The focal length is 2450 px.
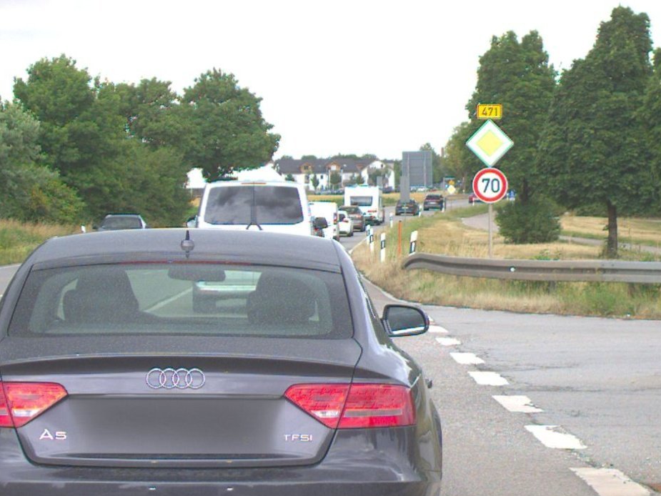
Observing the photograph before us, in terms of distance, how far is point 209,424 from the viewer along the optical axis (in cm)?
781

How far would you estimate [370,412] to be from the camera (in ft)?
25.8

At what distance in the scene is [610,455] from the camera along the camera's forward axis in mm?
15134

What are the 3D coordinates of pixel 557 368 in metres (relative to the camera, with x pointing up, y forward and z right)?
(-1.14, 23.31, 2.15)

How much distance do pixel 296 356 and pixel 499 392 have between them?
12567 millimetres

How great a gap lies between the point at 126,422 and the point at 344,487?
72 centimetres

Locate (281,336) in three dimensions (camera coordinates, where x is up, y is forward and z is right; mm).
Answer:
(-289, 8094, -162)

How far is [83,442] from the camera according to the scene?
25.4 ft

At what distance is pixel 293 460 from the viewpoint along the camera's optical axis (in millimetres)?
7734

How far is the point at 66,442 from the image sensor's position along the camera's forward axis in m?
7.76

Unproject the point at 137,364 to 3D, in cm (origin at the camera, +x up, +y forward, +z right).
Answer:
(-37, 786, -62)

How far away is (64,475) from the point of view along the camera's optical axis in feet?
25.3

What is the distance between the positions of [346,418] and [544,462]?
22.9ft

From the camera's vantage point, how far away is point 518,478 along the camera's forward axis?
13.7 metres

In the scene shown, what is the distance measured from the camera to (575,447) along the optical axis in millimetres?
15569

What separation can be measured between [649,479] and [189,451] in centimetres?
640

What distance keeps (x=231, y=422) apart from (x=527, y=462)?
278 inches

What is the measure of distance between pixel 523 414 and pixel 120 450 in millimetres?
10614
